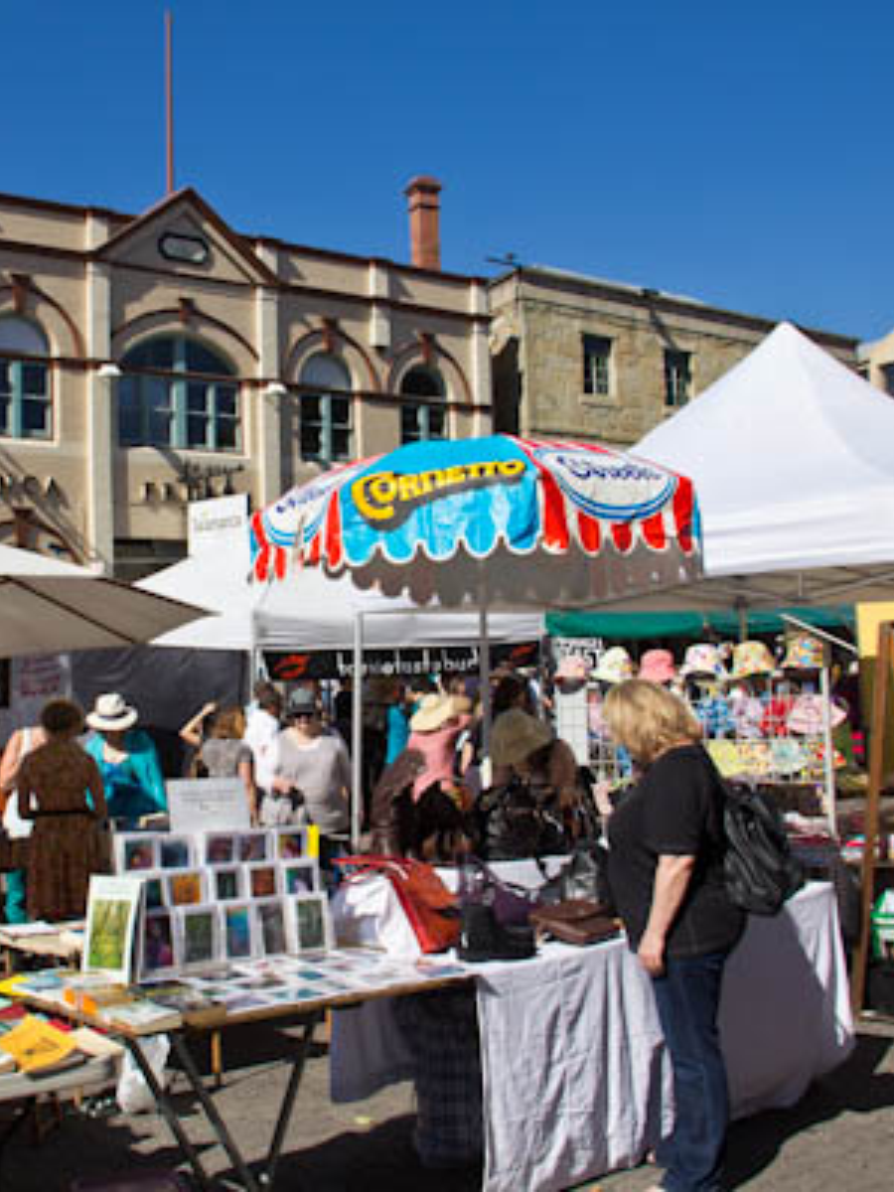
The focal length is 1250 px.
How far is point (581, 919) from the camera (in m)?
4.78
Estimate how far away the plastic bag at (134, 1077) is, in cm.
548.2
